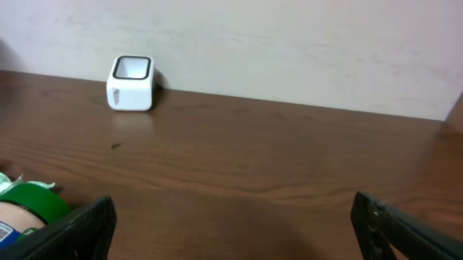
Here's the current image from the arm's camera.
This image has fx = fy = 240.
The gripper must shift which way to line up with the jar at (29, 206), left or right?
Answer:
Left, I think.
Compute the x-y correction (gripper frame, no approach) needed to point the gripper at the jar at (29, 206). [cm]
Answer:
The sideways and vertical offset from the gripper's axis to the jar at (29, 206) is 17.8 cm to the left and 7.7 cm down.
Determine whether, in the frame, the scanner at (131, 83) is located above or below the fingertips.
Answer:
In the frame, the scanner at (131, 83) is above the fingertips.
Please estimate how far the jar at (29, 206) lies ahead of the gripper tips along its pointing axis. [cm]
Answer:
That'd be 8.6 cm.
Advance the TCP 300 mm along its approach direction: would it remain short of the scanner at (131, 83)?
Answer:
Yep.
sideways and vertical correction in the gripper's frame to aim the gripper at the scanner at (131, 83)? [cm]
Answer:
The gripper should go 19.9 cm to the left and 4.0 cm down.
